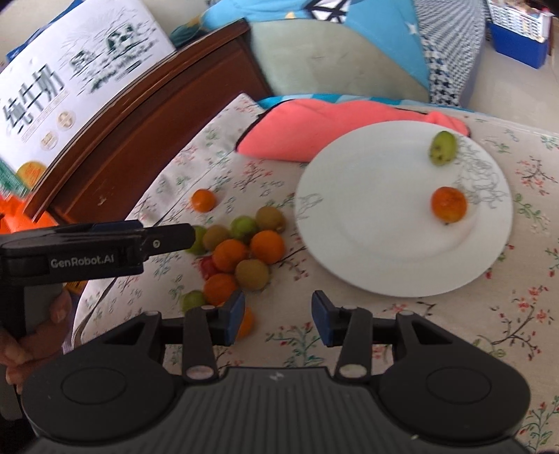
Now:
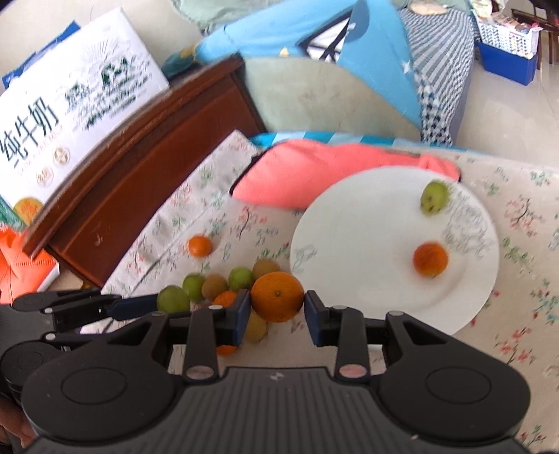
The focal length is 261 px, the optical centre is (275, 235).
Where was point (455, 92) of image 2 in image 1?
[464, 66]
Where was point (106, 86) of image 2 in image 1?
[111, 51]
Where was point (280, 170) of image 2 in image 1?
[286, 124]
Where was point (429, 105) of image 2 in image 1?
[437, 71]
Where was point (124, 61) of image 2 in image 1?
[130, 28]
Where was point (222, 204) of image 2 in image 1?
[227, 161]
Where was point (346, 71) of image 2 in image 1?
[353, 31]
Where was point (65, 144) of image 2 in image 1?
[70, 108]
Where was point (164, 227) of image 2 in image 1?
[168, 186]
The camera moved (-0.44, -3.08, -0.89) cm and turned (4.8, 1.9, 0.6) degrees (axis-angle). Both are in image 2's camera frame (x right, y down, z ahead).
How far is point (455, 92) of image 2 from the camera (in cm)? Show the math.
In image 1: (464, 66)
Lens distortion: too large to triangulate
Depth ≈ 55.0 cm
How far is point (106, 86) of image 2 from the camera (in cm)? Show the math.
In image 1: (111, 51)
Lens distortion: too large to triangulate
Depth ≈ 30.8 cm
